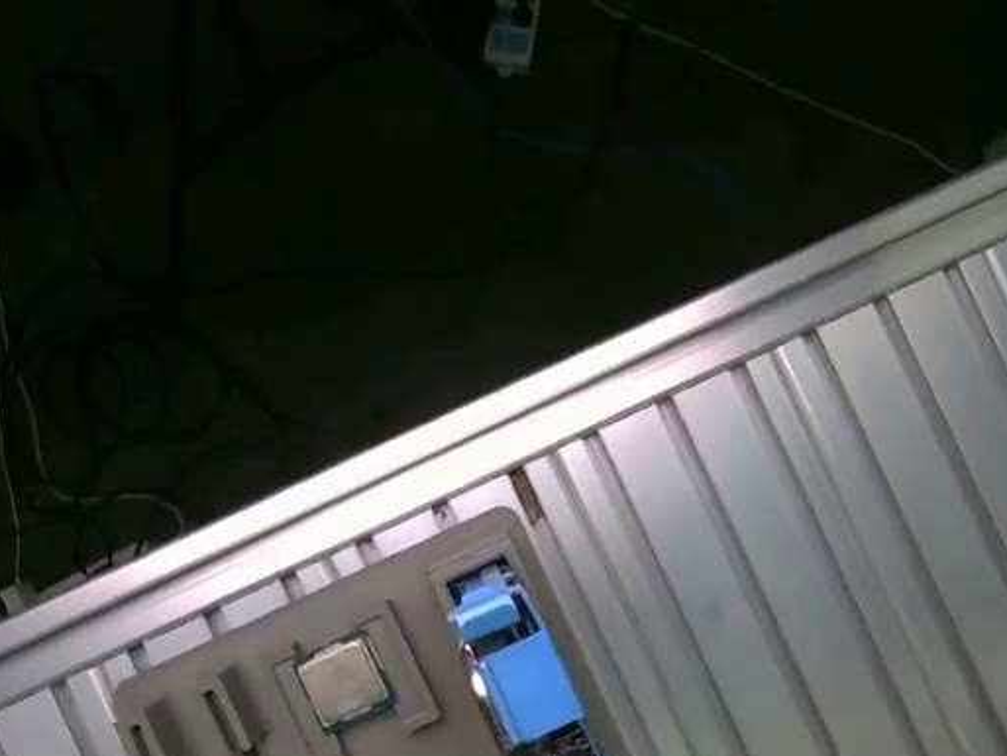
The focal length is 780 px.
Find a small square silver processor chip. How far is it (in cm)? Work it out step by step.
Location: (344, 682)
Endpoints: (310, 700), (378, 665)
Size in pixels = sqrt((378 - 310)**2 + (700 - 665)**2) = 76 px
True size ~ 3.4 cm
Distance = focal length * true size / size in pixels = 780 * 3.4 / 76 = 34.9 cm
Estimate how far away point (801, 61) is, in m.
1.263
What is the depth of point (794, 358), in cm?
38.0
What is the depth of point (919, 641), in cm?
37.7
